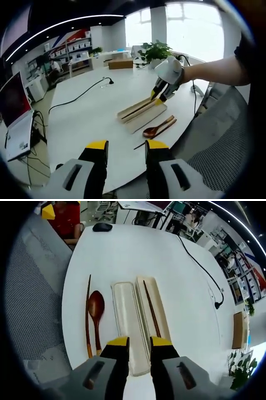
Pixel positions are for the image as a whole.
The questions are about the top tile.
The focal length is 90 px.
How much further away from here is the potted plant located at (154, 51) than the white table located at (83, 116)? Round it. 48 centimeters.
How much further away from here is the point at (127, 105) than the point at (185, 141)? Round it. 19 centimeters.
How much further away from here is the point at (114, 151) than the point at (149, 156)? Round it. 20 centimeters.
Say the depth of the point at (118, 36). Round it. 406 centimeters.
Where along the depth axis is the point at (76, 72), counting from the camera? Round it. 359 centimeters.
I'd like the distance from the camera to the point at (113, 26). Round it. 396 centimeters.
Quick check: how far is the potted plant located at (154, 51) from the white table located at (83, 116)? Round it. 97 centimeters.
